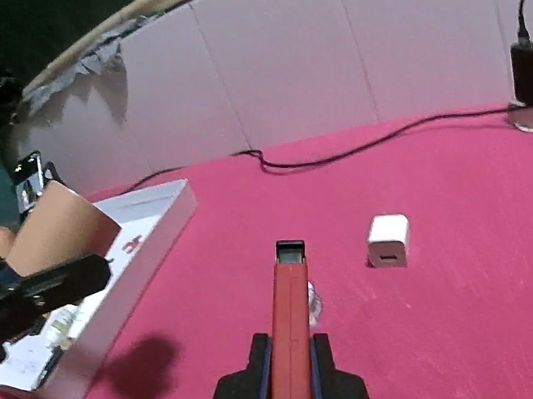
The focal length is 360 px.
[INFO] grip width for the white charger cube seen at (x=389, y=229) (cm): 2.8
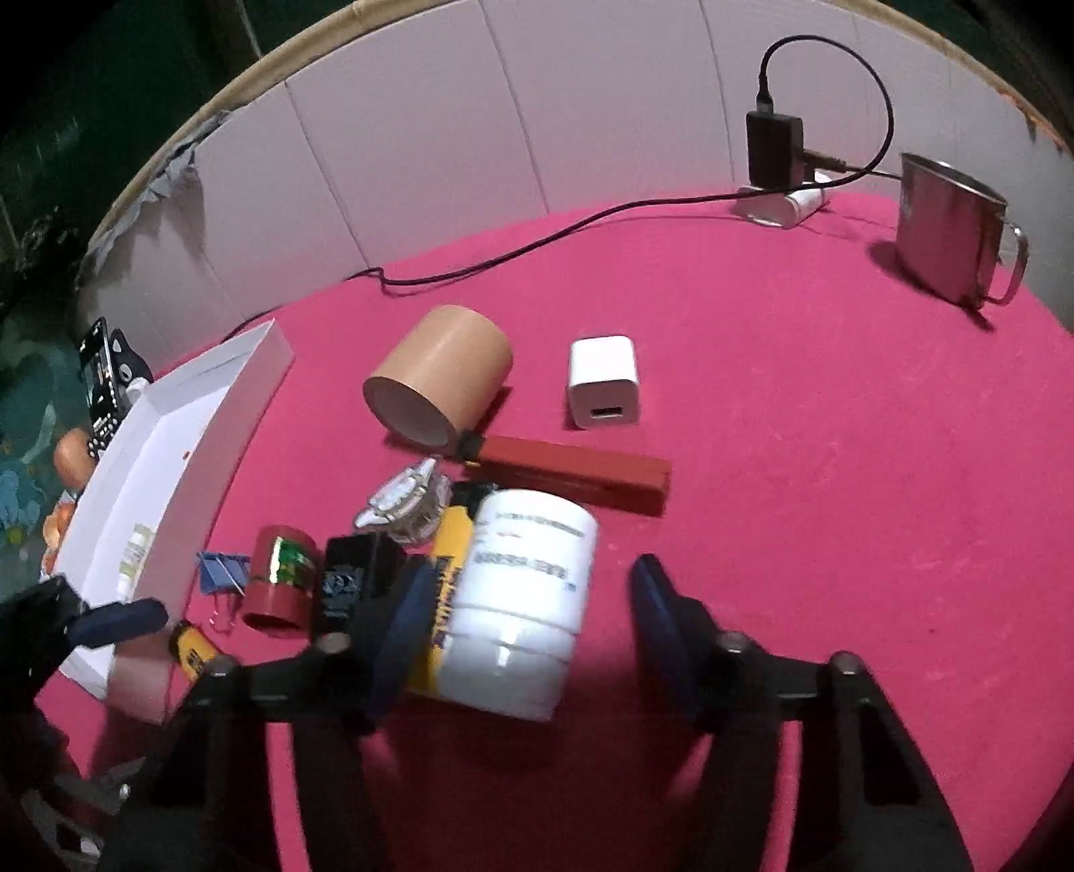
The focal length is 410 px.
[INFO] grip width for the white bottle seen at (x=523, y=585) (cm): 3.3
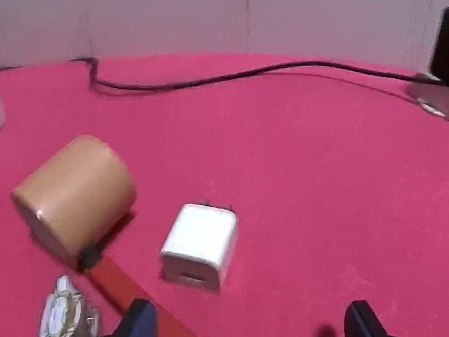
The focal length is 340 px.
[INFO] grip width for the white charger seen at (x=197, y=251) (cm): 2.8
